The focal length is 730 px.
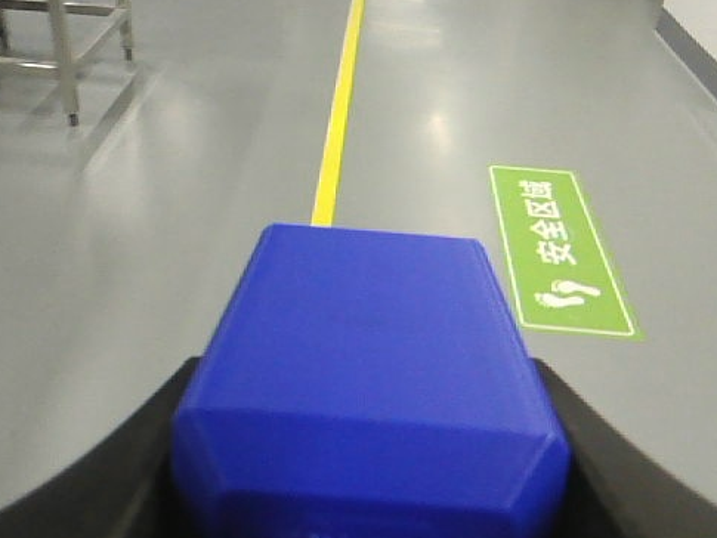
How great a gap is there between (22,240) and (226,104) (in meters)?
0.922

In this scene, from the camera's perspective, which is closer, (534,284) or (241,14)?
(534,284)

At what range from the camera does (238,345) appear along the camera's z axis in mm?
101

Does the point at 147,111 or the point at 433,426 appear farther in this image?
the point at 147,111

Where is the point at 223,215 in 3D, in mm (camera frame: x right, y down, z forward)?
(-355, -144, 1934)

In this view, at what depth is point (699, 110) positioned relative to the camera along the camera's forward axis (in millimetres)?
2736

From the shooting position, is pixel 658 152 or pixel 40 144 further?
pixel 658 152

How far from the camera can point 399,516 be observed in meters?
0.083

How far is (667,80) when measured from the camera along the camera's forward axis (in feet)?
9.730

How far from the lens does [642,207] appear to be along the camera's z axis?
2.122 meters

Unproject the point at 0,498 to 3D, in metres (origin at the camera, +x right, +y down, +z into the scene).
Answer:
(-0.577, 0.370, 1.223)

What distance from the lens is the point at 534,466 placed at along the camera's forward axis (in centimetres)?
8.6

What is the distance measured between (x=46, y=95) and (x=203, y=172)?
0.731 metres

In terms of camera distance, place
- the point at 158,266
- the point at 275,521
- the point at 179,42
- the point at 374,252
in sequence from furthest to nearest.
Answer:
the point at 179,42, the point at 158,266, the point at 374,252, the point at 275,521

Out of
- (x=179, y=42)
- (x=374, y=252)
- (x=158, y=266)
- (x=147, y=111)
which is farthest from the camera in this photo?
(x=179, y=42)

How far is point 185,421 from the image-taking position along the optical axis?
8.8 centimetres

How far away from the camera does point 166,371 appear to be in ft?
4.817

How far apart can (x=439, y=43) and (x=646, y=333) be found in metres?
1.856

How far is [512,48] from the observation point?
10.295ft

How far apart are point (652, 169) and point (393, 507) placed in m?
2.452

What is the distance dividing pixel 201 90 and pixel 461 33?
4.294 ft

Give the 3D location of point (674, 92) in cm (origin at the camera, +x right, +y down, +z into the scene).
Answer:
(125.2, -70.1, 286.8)

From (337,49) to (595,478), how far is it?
119.82 inches
